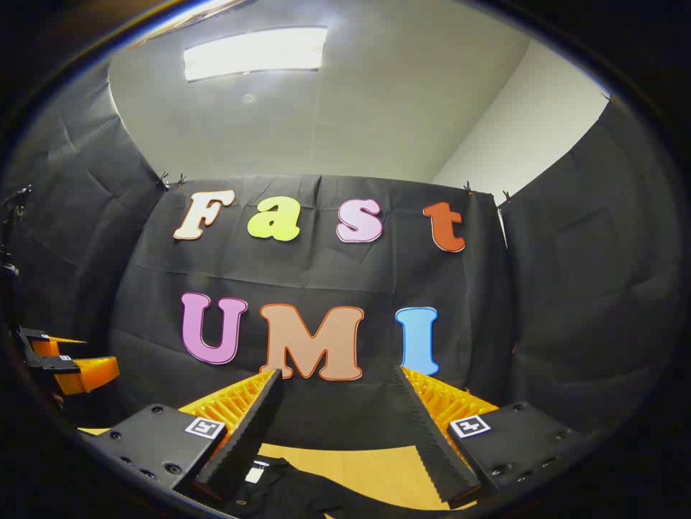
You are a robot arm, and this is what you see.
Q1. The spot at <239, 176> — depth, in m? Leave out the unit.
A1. 1.084

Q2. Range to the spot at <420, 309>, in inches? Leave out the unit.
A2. 30.5

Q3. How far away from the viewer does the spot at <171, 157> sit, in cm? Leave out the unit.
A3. 184.7

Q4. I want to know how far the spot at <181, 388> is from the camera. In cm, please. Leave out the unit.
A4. 59.7

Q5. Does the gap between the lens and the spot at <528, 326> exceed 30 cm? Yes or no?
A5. Yes

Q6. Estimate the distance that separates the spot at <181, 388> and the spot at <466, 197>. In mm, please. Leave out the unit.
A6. 1579

